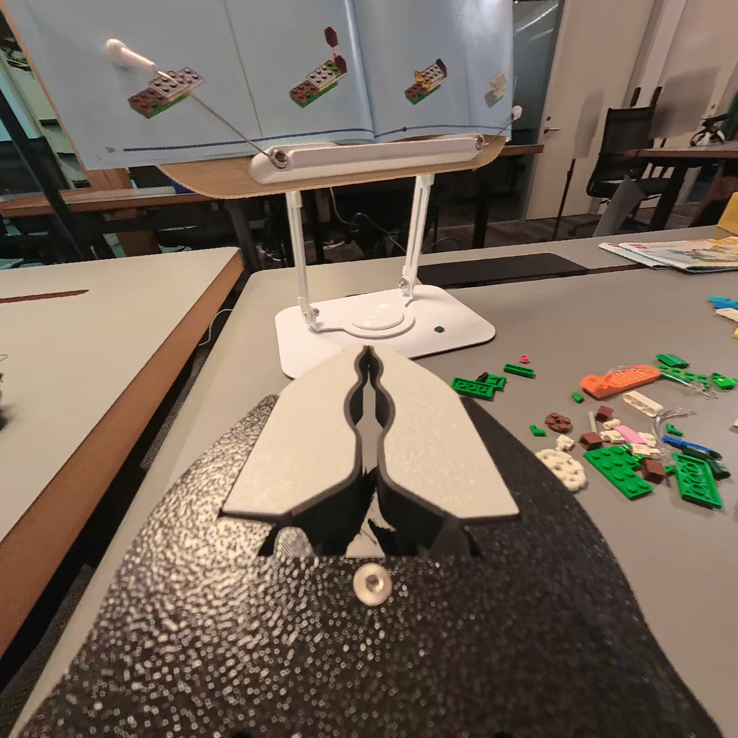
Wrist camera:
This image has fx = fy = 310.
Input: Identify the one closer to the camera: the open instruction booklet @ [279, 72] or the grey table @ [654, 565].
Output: The grey table
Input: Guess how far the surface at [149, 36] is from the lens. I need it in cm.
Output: 17.1 cm
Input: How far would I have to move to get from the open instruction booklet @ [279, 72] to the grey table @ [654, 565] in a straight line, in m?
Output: 0.348 m
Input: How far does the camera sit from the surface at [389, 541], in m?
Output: 0.162 m
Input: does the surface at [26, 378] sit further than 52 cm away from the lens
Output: No
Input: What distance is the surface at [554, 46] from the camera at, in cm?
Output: 295.4 cm
